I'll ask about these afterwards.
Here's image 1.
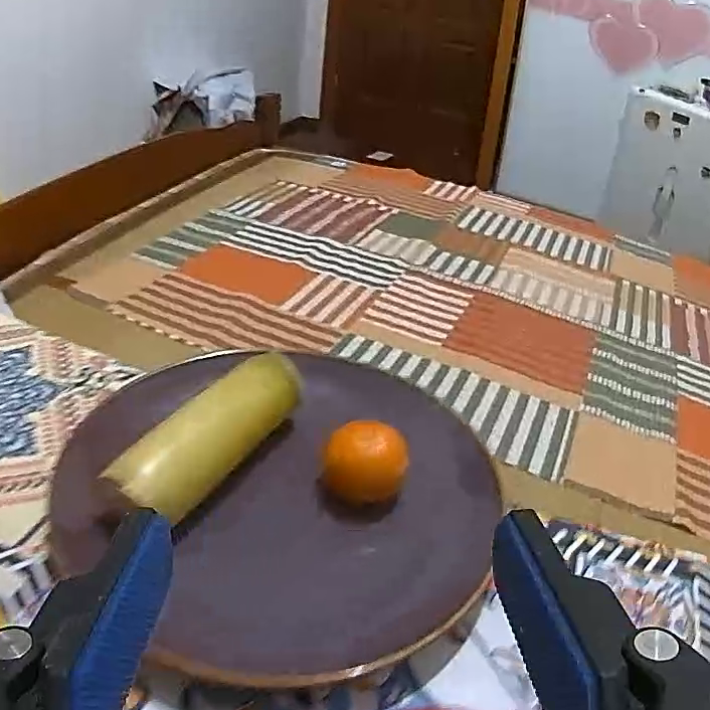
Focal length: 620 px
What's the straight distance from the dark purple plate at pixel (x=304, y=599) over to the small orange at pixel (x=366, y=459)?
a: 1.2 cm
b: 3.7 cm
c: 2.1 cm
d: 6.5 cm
d
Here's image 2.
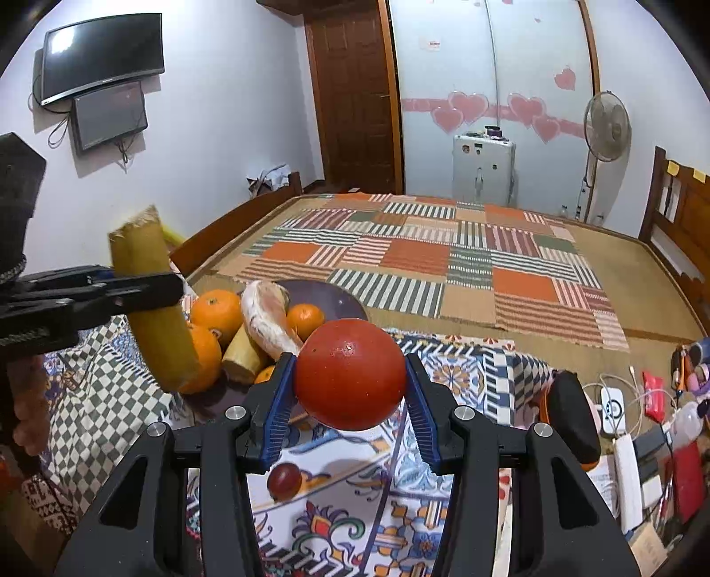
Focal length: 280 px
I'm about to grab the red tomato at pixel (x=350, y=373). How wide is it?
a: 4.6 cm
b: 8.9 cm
a
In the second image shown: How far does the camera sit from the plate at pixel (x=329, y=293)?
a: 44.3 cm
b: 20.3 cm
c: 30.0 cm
c
